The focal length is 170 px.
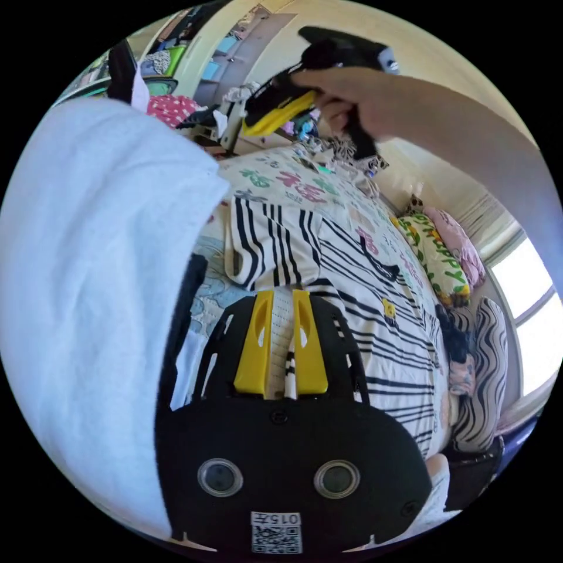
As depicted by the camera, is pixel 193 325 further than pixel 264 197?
No

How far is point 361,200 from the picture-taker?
1006 millimetres

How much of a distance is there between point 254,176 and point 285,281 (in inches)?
16.61

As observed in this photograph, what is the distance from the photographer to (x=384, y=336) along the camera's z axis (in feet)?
1.16

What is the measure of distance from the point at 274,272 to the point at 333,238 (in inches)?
10.34

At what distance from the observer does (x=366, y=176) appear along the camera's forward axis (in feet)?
4.36

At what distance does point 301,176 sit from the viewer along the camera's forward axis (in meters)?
0.69

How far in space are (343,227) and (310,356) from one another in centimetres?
56.9

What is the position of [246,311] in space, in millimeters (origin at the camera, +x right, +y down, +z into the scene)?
(-22, 15, 98)

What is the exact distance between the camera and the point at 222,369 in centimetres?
6.7

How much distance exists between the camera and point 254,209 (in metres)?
0.37

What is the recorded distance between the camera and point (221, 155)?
1.36m

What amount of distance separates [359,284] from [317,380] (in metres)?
0.40

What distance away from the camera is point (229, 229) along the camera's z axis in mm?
302

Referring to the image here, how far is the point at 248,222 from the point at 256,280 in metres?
0.15

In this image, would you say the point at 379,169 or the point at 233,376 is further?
the point at 379,169

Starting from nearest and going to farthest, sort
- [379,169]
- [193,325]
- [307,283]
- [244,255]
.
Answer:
[193,325] → [244,255] → [307,283] → [379,169]

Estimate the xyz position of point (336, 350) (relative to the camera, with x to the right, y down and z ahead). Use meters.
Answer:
(0.027, 0.031, 0.075)

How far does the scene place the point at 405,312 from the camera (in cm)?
47.9

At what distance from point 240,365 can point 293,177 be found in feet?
2.54

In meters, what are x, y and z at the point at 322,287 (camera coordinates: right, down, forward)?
(0.080, 0.000, 0.328)

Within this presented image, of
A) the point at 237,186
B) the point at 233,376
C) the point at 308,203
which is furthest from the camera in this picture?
the point at 308,203
